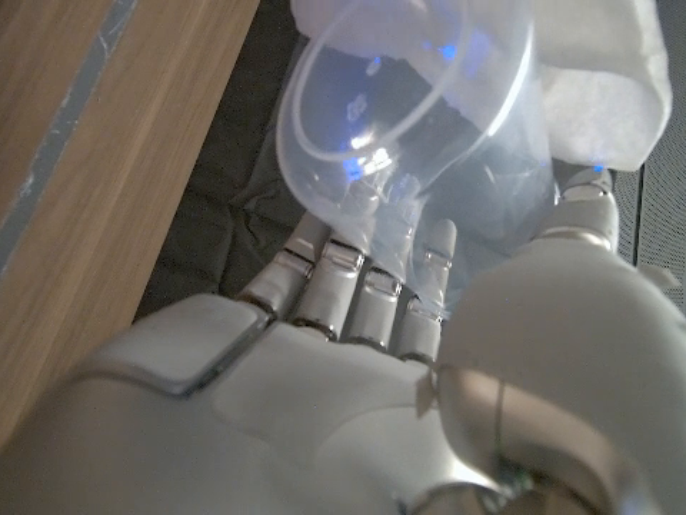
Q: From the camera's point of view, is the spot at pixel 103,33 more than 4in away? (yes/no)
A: yes
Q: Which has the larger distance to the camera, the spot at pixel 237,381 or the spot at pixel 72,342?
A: the spot at pixel 72,342
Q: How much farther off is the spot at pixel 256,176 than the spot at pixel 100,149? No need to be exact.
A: about 10in
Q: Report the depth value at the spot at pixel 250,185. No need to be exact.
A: about 20in
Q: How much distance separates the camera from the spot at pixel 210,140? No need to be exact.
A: about 19in
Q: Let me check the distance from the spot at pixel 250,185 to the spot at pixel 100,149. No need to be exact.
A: about 10in
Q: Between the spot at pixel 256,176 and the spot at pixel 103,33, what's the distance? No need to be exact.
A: about 11in
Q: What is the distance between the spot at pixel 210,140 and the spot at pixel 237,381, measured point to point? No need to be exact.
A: about 19in
